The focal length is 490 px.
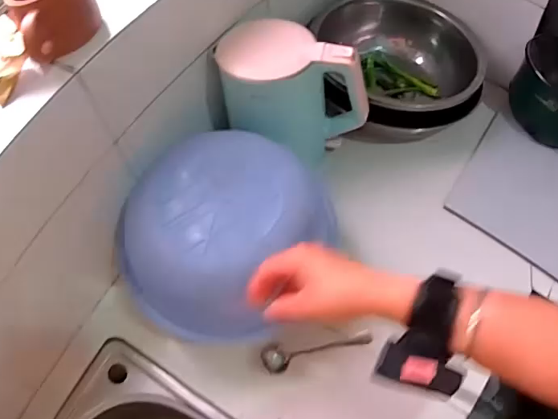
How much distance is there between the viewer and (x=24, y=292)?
0.545 meters

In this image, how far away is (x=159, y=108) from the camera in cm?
64.9

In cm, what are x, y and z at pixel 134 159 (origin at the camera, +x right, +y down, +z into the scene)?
(-19.0, -7.2, 64.1)

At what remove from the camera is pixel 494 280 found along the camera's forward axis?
691mm

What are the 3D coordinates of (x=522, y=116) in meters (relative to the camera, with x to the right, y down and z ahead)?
(0.422, -0.184, 0.788)

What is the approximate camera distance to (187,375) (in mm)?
656

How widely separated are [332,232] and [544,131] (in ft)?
1.514

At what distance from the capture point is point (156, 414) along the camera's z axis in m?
0.767

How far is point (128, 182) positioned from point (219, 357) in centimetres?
27.2

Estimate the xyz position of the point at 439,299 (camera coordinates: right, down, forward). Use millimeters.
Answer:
(128, 67, 373)

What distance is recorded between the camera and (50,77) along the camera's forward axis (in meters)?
0.479

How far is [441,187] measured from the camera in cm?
76.8

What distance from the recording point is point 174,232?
54.1cm

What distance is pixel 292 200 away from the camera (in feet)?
1.882
